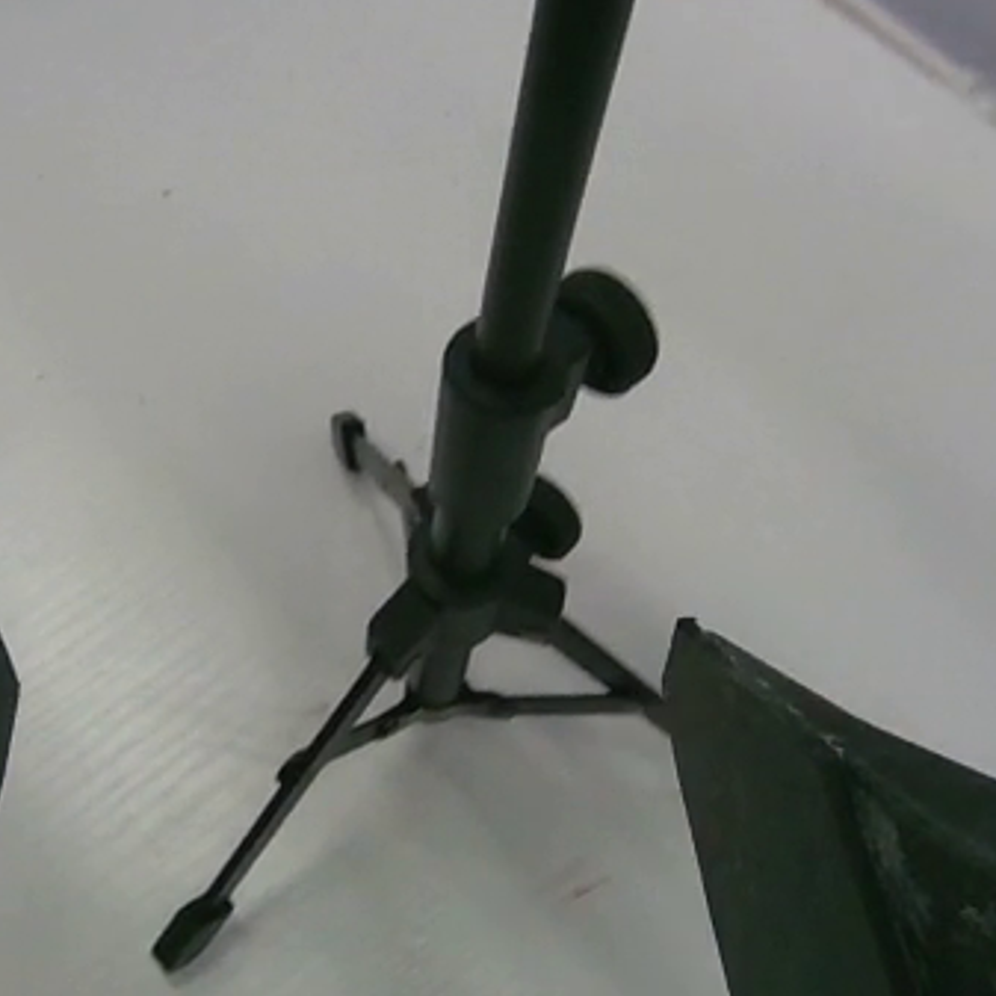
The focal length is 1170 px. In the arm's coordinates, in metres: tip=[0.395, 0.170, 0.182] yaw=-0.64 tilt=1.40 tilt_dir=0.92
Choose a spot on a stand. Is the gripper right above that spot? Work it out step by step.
Stand: at (489, 506)
Where the gripper would land: (327, 926)
Offset right in the picture ≈ 0.026 m
Offset up in the picture ≈ 0.042 m
Picture right, in the arm's axes = (cos(yaw), sin(yaw)) = (cos(-0.64), sin(-0.64)) = (0.802, -0.597)
Picture up, in the arm's axes = (-sin(yaw), cos(yaw)) = (0.597, 0.802)
Move = offset right · picture right + offset up · picture up = 0.026 · (0.802, -0.597) + 0.042 · (0.597, 0.802) = (0.046, 0.018) m
Target = tip + move = (0.395, 0.170) + (0.046, 0.018) = (0.441, 0.188) m
Distance to move = √(0.046² + 0.018²) = 0.049 m
Lined up (within 0.02 m)? 0.049 ≥ 0.02, so no
